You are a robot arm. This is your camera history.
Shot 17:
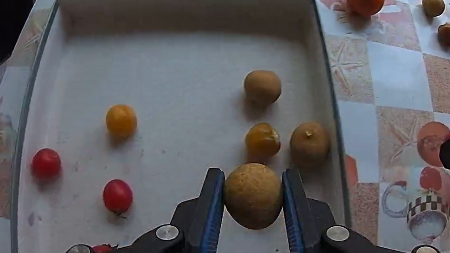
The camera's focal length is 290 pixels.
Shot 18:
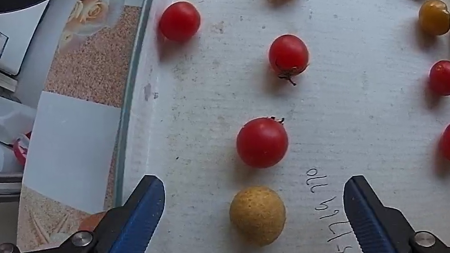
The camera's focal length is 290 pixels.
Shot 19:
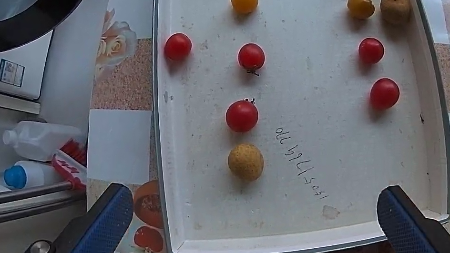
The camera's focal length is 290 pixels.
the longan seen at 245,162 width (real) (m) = 0.027
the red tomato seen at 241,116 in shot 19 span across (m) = 0.023
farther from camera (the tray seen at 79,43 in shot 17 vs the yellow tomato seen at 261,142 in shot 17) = tray
